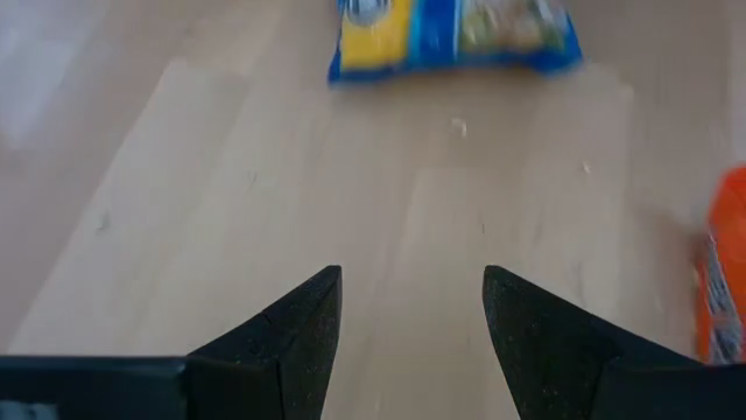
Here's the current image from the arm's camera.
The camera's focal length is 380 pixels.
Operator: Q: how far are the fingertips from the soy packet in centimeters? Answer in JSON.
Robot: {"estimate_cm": 12.8}
